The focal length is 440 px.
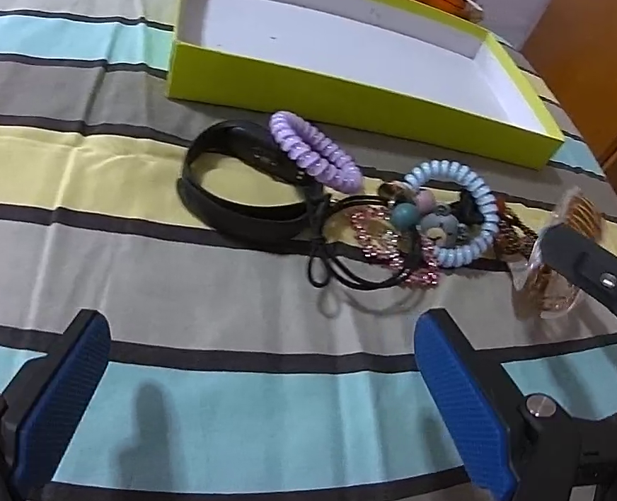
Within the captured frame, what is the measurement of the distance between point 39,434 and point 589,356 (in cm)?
27.1

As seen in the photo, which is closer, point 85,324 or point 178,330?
point 85,324

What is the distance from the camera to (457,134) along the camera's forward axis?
0.858ft

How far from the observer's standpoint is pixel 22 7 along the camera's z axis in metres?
0.21

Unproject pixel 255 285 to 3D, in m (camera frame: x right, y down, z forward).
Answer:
(-0.021, 0.014, 0.172)

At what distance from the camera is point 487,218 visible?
20.8cm

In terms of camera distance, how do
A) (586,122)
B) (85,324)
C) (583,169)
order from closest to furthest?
(85,324) → (583,169) → (586,122)

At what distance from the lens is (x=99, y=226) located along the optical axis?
159 millimetres

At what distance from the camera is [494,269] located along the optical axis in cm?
22.8

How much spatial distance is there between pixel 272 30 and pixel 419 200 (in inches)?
6.42

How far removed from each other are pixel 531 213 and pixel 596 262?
0.13m

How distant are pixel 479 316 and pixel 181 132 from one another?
0.568ft

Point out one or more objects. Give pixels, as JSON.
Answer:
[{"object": "black band", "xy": [245, 190]}]

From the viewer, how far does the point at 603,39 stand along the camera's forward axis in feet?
2.57

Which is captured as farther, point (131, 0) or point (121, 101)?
point (131, 0)

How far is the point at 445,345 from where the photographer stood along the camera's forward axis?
0.10 m

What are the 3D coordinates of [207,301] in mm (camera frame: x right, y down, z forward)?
(-38, 20, 161)

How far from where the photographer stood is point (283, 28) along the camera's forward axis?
281mm
